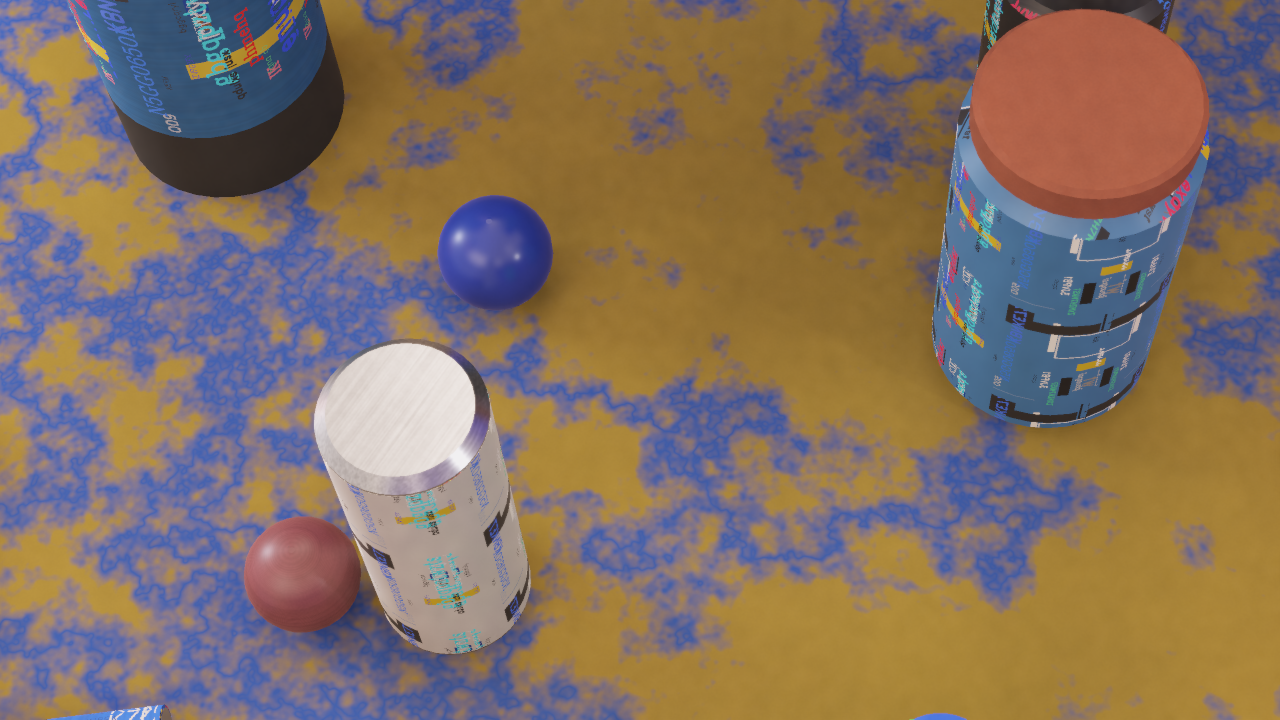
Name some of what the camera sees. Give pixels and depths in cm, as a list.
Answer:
- ball (495, 252): 77.7 cm
- can (426, 493): 63.2 cm

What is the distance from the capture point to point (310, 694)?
0.739 m

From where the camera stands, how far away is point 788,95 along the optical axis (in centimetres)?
85.3

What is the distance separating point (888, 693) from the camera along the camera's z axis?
2.390 ft

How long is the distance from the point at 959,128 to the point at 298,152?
281mm

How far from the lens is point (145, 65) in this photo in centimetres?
77.2

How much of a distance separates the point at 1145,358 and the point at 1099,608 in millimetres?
92

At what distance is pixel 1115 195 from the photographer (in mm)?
646

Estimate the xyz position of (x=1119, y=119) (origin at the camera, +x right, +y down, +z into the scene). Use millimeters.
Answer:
(147, -74, 657)

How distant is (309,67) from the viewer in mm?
813

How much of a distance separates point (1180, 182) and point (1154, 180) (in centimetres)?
1.6

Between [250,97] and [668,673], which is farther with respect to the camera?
[250,97]

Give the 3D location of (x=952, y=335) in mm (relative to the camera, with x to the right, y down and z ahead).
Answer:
(110, -9, 754)

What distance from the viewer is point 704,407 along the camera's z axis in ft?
2.579

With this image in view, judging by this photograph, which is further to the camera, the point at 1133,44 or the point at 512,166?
the point at 512,166

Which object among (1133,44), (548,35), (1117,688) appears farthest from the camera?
(548,35)

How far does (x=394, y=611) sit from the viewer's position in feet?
2.364

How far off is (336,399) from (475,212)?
15.9cm
